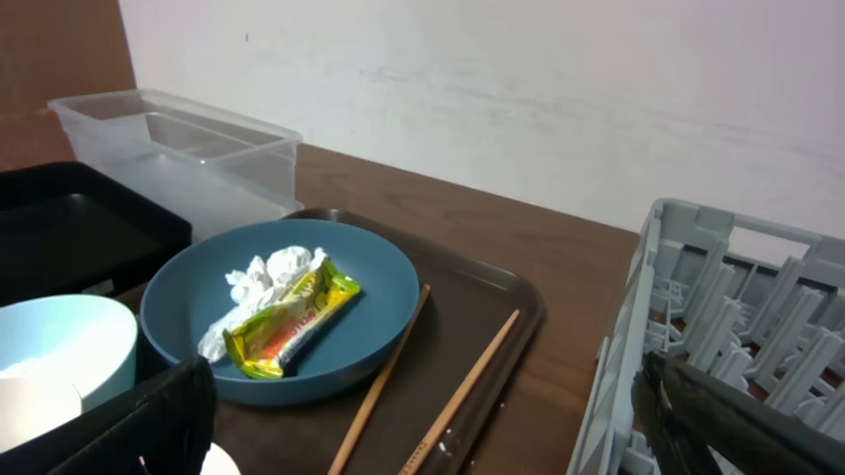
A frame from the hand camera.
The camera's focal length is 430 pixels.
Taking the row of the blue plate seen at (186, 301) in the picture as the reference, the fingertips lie below it.
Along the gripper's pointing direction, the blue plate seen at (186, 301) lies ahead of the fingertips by 21 centimetres.
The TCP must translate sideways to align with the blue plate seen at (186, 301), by 18 centimetres to the left.
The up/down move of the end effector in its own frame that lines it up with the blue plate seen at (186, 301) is 12 centimetres down.
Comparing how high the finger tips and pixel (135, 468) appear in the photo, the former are higher.
